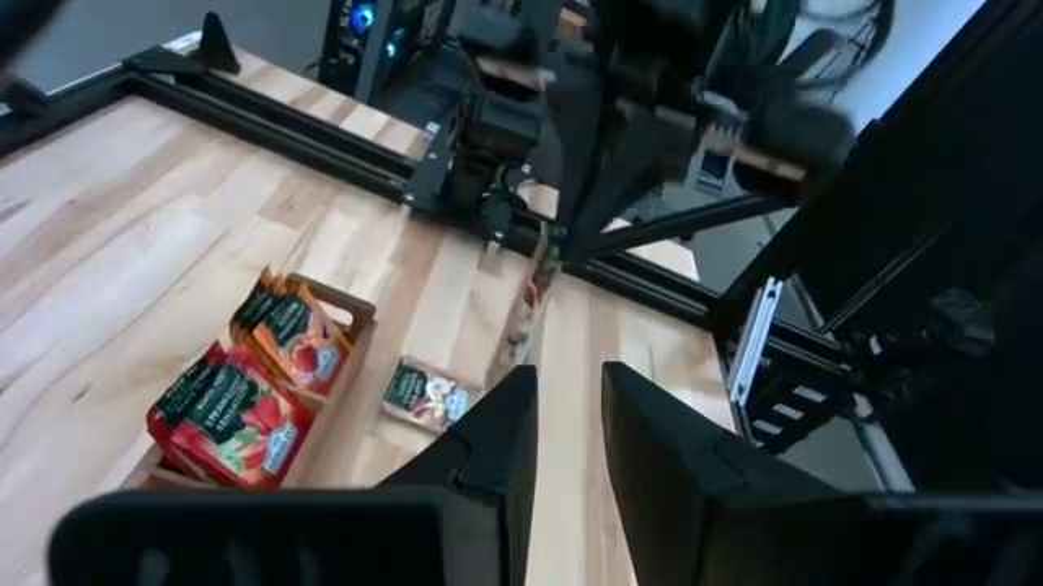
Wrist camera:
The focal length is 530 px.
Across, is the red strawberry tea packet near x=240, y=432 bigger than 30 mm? yes
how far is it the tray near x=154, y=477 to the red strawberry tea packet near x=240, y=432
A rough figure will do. around 45 mm
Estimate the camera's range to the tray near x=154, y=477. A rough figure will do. around 275 mm
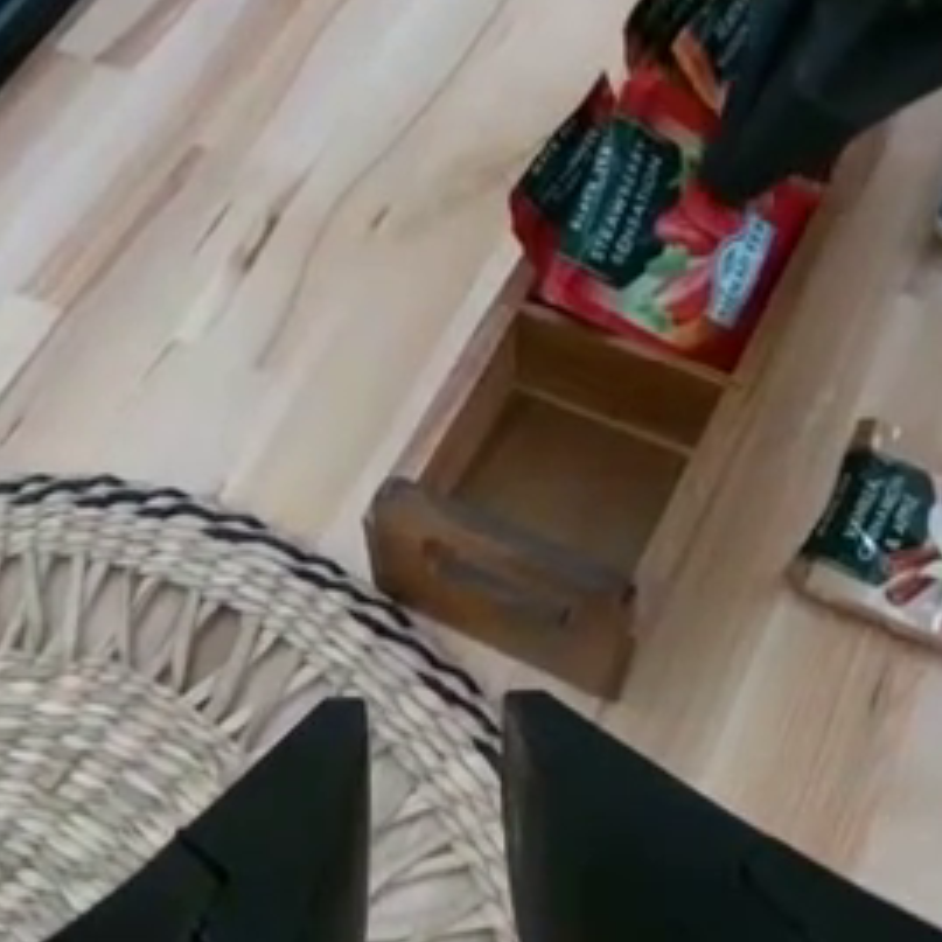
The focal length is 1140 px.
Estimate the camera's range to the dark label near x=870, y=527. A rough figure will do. around 334 mm
